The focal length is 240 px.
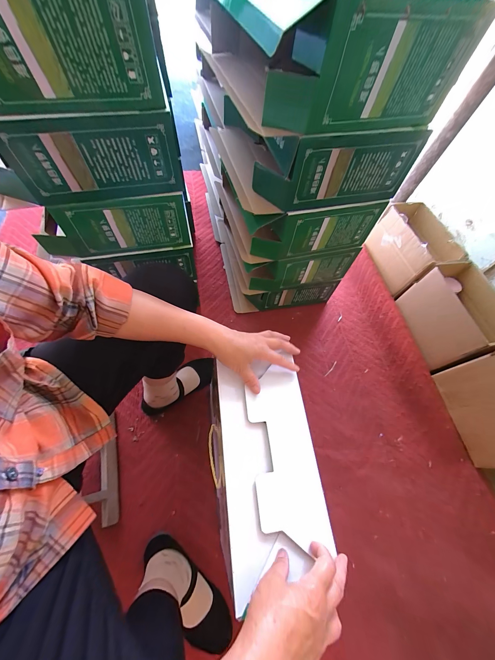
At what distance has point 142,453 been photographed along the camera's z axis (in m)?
0.65

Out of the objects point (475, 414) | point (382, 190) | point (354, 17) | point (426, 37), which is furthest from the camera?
point (475, 414)

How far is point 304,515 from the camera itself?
0.34m

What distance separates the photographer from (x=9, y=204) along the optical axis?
480mm

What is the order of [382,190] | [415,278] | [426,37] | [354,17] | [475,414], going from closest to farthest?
[354,17], [426,37], [382,190], [475,414], [415,278]

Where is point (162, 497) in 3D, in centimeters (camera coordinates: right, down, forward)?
(-21.0, 41.6, 60.0)

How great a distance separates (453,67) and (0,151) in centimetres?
71.8

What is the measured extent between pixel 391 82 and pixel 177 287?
1.973 feet

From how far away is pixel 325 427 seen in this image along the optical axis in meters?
0.73

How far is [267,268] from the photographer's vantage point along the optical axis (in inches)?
26.51

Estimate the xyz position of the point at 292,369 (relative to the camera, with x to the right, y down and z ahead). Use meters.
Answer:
(0.078, 0.068, 0.418)

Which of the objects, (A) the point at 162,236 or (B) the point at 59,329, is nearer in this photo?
(B) the point at 59,329

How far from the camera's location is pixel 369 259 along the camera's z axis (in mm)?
964

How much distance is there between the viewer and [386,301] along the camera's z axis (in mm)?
875

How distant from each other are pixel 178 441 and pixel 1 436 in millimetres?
482

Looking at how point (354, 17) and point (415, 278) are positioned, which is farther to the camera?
point (415, 278)

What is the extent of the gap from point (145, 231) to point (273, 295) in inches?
17.05

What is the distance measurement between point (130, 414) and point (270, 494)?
510 millimetres

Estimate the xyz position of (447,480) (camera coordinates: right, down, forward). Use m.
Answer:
(0.549, 0.413, 0.664)

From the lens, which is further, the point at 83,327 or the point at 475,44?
the point at 475,44

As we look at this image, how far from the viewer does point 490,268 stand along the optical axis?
72.0 cm

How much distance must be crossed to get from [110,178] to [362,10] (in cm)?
43.7

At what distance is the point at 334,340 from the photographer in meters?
0.87
